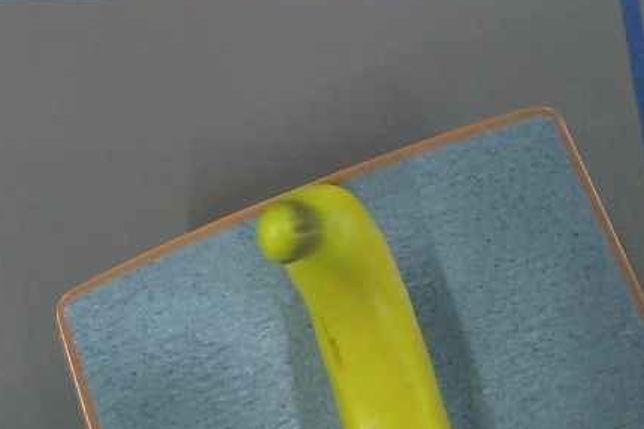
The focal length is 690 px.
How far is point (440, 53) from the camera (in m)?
0.34
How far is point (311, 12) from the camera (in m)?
0.34
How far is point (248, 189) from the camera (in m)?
0.33
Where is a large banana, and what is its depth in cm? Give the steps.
Position in the image: (330, 245)
Opposite edges: (324, 360), (415, 322)
Size in pixels = sqrt((415 - 324)^2 + (360 - 322)^2) = 99 px
Actual size: about 3.5 cm
Depth = focal length * actual size / size in pixels = 690 * 3.5 / 99 = 24.4 cm
